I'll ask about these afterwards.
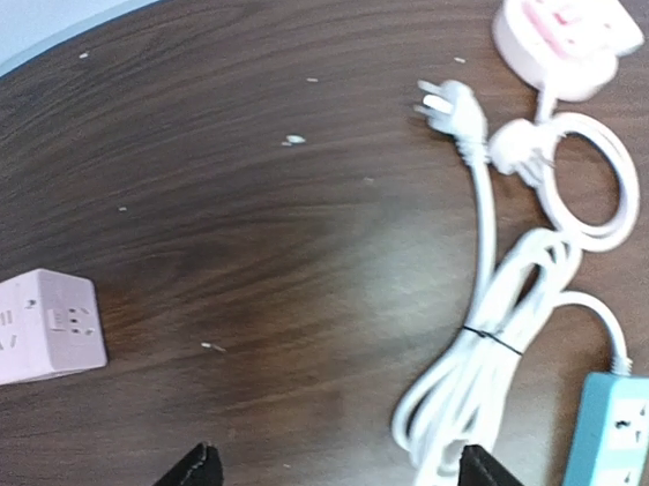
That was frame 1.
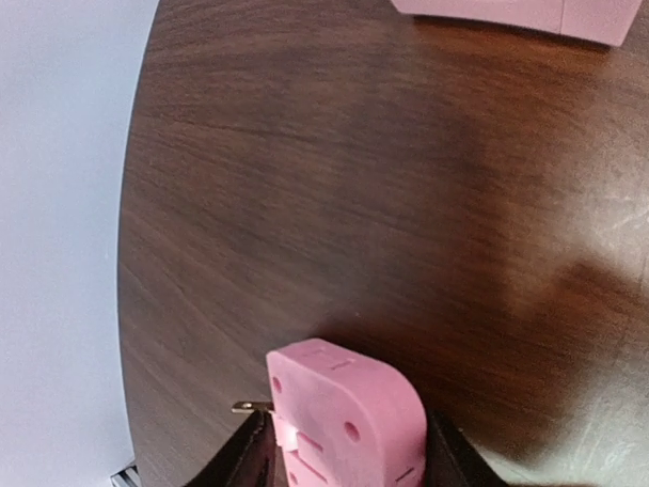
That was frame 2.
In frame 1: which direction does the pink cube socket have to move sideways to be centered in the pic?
Right.

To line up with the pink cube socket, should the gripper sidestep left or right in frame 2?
Right.

